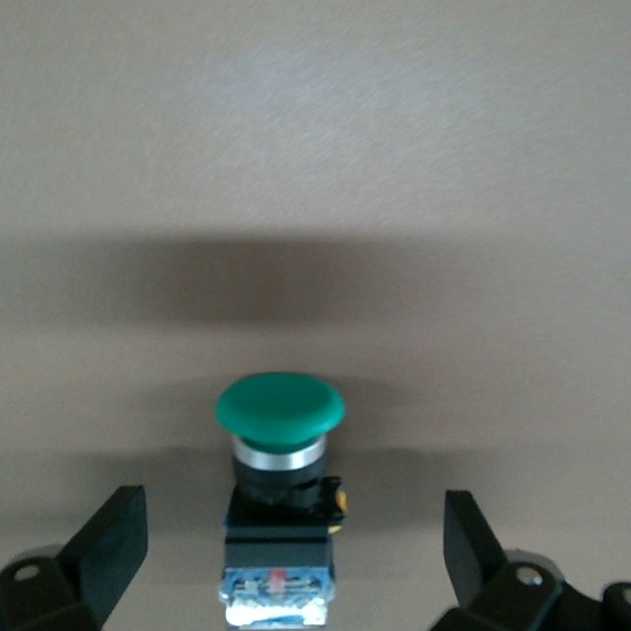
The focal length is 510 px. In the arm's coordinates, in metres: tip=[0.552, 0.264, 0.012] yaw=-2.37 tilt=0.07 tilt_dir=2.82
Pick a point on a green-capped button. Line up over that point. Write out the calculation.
Green-capped button: at (281, 488)
Spot straight below the gripper: (299, 502)
Gap right in the image ≈ -0.004 m
Gap up in the image ≈ 0.011 m
Image right, in the arm's axes = (cos(yaw), sin(yaw)) = (cos(-2.37), sin(-2.37)) = (-0.717, -0.697)
Image up, in the arm's axes = (-sin(yaw), cos(yaw)) = (0.697, -0.717)
Move = gap right · image right + gap up · image up = -0.004 · (-0.717, -0.697) + 0.011 · (0.697, -0.717) = (0.011, -0.005) m
New position = tip + move = (0.552, 0.264) + (0.011, -0.005) = (0.563, 0.259) m
Distance to move = √(0.011² + (-0.005)²) = 0.012 m
Already lined up (within 0.02 m)? 0.012 < 0.02, so yes
